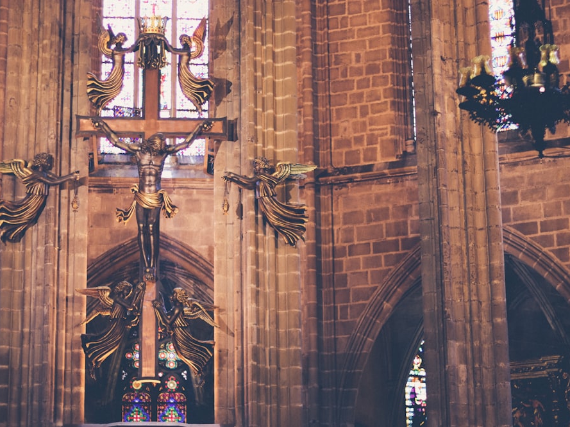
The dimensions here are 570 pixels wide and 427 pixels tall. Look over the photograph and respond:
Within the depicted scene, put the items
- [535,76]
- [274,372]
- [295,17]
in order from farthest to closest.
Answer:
[295,17] > [274,372] > [535,76]

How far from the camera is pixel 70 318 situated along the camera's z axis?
1813 centimetres

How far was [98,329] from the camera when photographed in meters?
23.4

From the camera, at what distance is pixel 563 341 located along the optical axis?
22.4m

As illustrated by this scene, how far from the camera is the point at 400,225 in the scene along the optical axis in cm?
2224

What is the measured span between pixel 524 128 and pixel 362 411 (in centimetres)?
840

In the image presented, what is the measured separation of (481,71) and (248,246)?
384 cm

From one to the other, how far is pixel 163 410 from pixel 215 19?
6357 millimetres

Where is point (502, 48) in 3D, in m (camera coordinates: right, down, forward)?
(3.03, -2.30, 23.23)

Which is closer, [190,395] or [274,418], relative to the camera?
[274,418]

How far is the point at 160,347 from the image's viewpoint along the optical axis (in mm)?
23311

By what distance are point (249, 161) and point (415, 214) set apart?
166 inches

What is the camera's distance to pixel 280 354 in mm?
18126

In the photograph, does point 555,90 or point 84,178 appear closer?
point 555,90

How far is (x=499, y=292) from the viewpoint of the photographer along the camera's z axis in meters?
18.3

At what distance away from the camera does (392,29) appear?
22989 millimetres

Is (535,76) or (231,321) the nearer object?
(535,76)

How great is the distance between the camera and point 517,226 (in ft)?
71.9

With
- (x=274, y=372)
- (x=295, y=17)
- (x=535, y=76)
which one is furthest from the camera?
(x=295, y=17)

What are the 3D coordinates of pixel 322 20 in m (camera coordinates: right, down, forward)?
(0.53, -2.69, 23.20)

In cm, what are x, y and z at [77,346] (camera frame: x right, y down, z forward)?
(-225, 145, 1808)

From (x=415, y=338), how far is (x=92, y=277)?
4.61 m

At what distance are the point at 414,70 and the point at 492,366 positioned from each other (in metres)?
3.69
